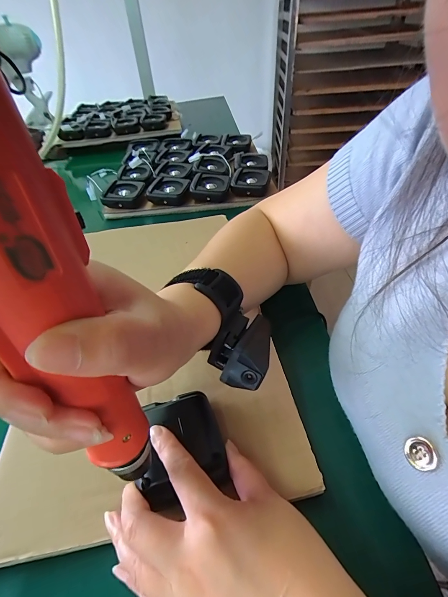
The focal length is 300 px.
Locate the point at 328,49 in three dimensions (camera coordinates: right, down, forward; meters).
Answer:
(0.450, -1.077, 1.303)

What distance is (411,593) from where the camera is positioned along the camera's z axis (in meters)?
0.17

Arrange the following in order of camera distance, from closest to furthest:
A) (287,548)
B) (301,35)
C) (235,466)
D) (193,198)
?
1. (287,548)
2. (235,466)
3. (193,198)
4. (301,35)

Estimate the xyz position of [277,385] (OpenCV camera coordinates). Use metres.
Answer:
(0.048, 0.078, 0.271)

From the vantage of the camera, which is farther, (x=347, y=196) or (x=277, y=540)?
(x=347, y=196)

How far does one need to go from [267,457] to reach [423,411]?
116 millimetres

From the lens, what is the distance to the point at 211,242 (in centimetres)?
29.2

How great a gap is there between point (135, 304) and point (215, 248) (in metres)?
0.16

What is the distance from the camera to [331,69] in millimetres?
1315

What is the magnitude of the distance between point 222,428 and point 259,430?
1.25 inches

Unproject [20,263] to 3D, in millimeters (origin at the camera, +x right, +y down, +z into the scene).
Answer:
(-59, -10, 88)

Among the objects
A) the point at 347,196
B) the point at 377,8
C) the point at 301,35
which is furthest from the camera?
the point at 377,8

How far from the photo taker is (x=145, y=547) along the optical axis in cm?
16.3

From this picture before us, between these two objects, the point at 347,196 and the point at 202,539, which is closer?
the point at 202,539

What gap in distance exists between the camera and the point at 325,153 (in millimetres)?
1494

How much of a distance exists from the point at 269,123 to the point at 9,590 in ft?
9.20

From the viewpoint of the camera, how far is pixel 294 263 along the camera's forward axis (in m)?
0.31

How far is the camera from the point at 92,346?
102mm

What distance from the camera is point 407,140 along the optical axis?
20.1 cm

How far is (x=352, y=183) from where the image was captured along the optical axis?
23.9 cm

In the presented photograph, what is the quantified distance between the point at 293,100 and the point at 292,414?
4.745ft

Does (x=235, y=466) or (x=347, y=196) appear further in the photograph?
(x=347, y=196)
